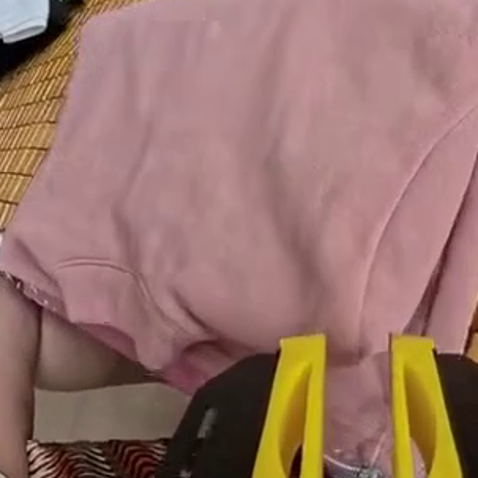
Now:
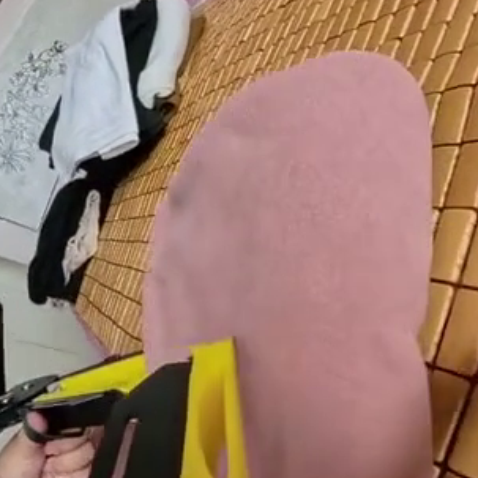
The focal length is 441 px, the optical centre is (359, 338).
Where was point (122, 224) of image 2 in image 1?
[8, 113]
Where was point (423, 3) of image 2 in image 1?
out of view
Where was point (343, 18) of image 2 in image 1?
out of view
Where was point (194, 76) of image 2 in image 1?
out of view
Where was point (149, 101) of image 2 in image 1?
out of view
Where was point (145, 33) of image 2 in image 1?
out of view
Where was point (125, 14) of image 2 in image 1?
out of view
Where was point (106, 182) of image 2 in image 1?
out of view
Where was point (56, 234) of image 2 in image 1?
out of view
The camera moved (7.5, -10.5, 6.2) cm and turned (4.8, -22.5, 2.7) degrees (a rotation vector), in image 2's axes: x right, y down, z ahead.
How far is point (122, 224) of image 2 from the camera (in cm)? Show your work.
Match in image 1: (8, 113)
Lens distortion: too large to triangulate
Estimated depth ≈ 73.3 cm
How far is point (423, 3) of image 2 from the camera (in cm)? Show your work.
Match in image 1: out of view, so can't triangulate
Estimated depth ≈ 30.7 cm
